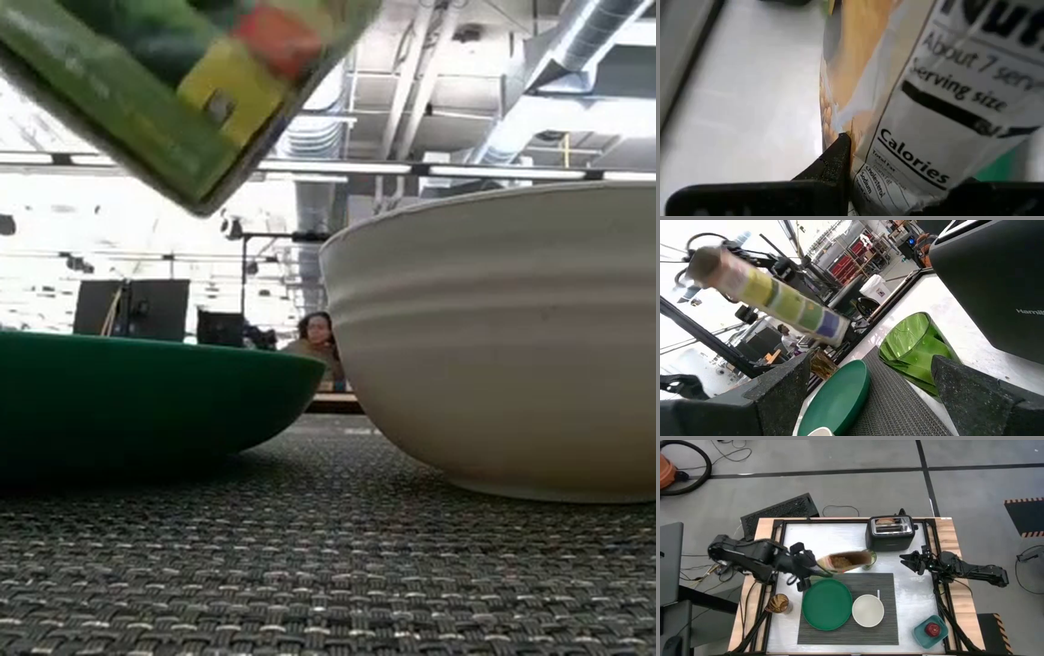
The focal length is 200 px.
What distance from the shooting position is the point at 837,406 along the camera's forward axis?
516 mm

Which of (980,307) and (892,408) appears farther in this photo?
(892,408)

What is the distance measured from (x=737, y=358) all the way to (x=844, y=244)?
4.318 meters

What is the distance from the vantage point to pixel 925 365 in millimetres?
248

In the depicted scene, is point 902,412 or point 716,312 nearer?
point 902,412

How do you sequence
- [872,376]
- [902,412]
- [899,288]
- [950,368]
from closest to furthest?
[950,368]
[902,412]
[872,376]
[899,288]

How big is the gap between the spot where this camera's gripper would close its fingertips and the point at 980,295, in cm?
15.8

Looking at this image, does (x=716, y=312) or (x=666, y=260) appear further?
(x=716, y=312)

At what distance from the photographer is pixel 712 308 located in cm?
370.3

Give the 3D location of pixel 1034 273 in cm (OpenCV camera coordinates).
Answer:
(12.6, -3.9, 13.4)

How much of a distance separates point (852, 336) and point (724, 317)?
155.95 inches

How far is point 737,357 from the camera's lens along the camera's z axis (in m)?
0.731

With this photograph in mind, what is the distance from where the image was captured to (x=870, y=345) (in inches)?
27.31

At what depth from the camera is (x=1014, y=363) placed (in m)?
0.252

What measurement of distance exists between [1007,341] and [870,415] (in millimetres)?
278

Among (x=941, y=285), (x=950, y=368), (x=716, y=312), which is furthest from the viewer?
(x=716, y=312)

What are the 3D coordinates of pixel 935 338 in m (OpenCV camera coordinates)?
(0.104, 0.013, 0.247)

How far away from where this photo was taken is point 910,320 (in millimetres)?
301

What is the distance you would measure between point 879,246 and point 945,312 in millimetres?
4698

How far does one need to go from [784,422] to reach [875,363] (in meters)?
0.490

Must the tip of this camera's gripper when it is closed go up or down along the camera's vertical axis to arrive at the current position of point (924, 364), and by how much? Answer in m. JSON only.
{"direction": "down", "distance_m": 0.027}

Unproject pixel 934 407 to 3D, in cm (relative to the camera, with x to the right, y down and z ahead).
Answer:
(12.5, 12.1, 29.8)

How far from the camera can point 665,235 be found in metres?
3.035

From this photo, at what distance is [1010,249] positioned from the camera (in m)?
0.134

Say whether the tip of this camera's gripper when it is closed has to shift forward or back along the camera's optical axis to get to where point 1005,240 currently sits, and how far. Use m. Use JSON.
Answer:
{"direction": "forward", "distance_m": 0.025}

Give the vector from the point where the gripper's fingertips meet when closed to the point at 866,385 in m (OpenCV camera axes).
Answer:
(0.018, 0.108, 0.327)

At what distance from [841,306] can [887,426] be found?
1.065m
